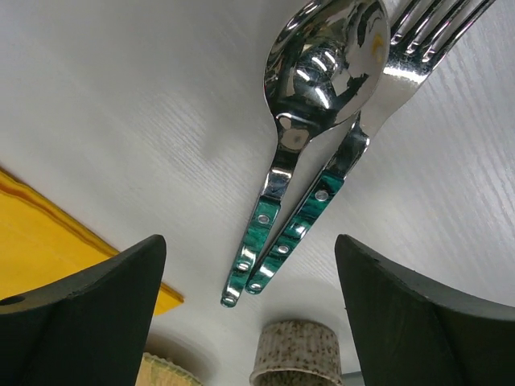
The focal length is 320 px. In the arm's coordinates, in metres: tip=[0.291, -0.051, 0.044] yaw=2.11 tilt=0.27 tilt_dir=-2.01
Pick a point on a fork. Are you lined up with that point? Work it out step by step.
Fork: pixel (414, 59)
Where the gripper would land: (256, 208)
Gap right in the image ≈ 0.058 m
Gap up in the image ≈ 0.076 m
Image right, in the arm's axes = (cos(yaw), sin(yaw)) = (cos(2.11), sin(2.11)) = (-0.513, 0.858)
Image up, in the arm's axes = (-sin(yaw), cos(yaw)) = (-0.858, -0.513)
Move = gap right × image right + gap up × image up = 0.058 × (-0.513, 0.858) + 0.076 × (-0.858, -0.513) = (-0.095, 0.011) m
Goal = tip + move = (0.291, -0.051) + (-0.095, 0.011) = (0.196, -0.040) m
Length of the move = √((-0.095)² + 0.011²) = 0.096 m
Lined up (within 0.02 m)? 0.096 ≥ 0.02, so no
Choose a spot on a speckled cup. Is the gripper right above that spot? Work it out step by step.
Speckled cup: pixel (298, 354)
Where the gripper would land: (256, 208)
Gap right in the image ≈ 0.033 m
Gap up in the image ≈ -0.119 m
Image right, in the arm's axes = (cos(yaw), sin(yaw)) = (cos(2.11), sin(2.11)) = (-0.513, 0.858)
Image up, in the arm's axes = (-sin(yaw), cos(yaw)) = (-0.858, -0.513)
Move = gap right × image right + gap up × image up = 0.033 × (-0.513, 0.858) + (-0.119) × (-0.858, -0.513) = (0.085, 0.089) m
Goal = tip + move = (0.291, -0.051) + (0.085, 0.089) = (0.376, 0.038) m
Length of the move = √(0.085² + 0.089²) = 0.123 m
Lined up (within 0.02 m)? 0.123 ≥ 0.02, so no
